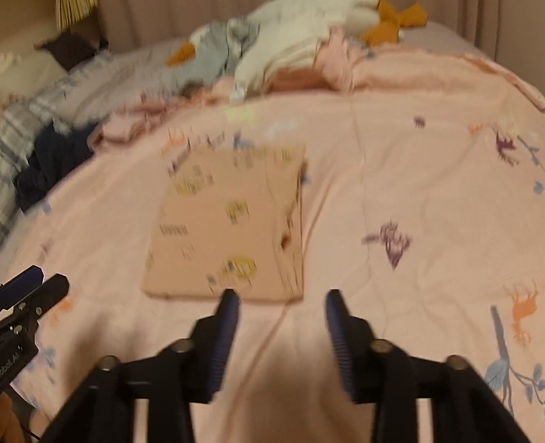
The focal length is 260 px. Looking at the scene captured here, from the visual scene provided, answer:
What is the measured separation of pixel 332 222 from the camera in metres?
0.285

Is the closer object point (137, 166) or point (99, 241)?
point (99, 241)

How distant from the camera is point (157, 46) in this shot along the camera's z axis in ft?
3.454

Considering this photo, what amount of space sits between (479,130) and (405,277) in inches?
14.54

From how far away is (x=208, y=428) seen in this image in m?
0.159

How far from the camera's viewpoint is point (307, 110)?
46.4 centimetres

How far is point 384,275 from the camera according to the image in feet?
0.756

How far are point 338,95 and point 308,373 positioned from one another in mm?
486

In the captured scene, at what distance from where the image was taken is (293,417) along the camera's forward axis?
16.2cm

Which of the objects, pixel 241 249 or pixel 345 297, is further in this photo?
pixel 241 249

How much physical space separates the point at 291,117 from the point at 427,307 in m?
0.391

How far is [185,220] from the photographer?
0.937 ft

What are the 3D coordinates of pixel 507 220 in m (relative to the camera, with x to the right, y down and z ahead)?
(0.302, -0.005, 0.234)

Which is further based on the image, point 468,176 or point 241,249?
point 468,176

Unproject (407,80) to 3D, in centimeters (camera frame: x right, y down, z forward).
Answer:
(30.0, -32.3, 46.9)

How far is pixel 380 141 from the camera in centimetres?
36.9

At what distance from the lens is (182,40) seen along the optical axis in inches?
41.88

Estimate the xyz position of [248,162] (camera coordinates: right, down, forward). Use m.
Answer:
(-0.031, -0.076, 0.330)

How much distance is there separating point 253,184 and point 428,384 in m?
0.268

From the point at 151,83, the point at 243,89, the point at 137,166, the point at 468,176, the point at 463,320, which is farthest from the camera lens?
the point at 151,83

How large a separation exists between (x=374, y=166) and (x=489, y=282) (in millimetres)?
213

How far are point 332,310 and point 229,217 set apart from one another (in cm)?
19.6

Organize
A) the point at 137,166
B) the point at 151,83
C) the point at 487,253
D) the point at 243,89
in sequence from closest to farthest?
the point at 487,253 < the point at 137,166 < the point at 243,89 < the point at 151,83
